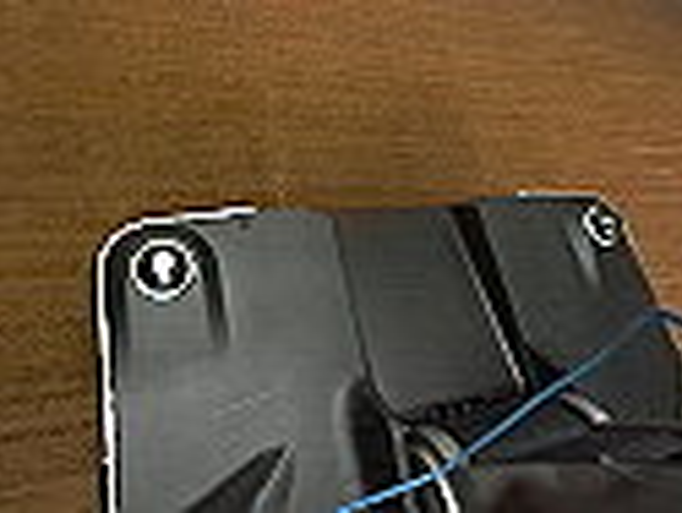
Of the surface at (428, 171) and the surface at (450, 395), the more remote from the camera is the surface at (428, 171).
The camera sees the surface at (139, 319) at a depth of 44 centimetres.
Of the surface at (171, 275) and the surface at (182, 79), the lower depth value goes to the surface at (171, 275).
